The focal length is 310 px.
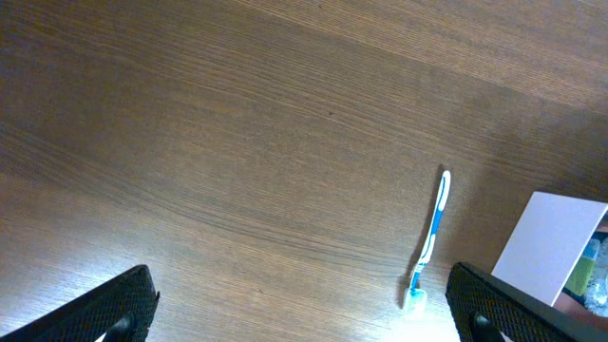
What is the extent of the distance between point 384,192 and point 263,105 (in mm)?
183

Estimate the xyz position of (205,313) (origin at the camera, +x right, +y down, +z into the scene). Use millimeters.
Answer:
(-128, 183, 393)

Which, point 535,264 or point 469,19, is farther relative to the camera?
point 469,19

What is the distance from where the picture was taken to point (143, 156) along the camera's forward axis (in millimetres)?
379

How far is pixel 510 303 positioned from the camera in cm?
6.8

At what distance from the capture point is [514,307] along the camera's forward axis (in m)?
0.067

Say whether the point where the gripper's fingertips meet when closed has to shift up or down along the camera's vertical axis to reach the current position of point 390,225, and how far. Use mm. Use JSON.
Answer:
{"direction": "down", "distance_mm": 35}

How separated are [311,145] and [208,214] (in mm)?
154

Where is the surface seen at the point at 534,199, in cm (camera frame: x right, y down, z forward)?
(28.6, 3.4, 38.0)

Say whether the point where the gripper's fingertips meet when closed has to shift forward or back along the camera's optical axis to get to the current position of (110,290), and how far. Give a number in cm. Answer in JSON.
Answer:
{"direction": "back", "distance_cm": 2.0}

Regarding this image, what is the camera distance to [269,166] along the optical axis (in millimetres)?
382

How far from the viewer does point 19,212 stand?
38.2cm

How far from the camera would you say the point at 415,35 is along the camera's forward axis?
374mm

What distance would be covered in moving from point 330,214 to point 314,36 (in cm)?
21.8

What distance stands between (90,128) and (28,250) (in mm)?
175

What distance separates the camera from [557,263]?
0.307 metres

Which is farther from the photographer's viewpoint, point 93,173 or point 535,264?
point 93,173

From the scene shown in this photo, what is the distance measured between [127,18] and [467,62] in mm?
418

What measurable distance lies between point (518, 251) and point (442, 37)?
0.272 meters

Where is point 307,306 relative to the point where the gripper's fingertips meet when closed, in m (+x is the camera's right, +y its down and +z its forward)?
(0.004, 0.139, 0.299)

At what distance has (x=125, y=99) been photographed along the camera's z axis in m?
0.375

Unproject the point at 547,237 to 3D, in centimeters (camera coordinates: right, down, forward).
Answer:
(26.2, 7.2, 33.0)

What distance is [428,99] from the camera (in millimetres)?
379

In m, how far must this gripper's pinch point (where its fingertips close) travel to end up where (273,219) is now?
0.295
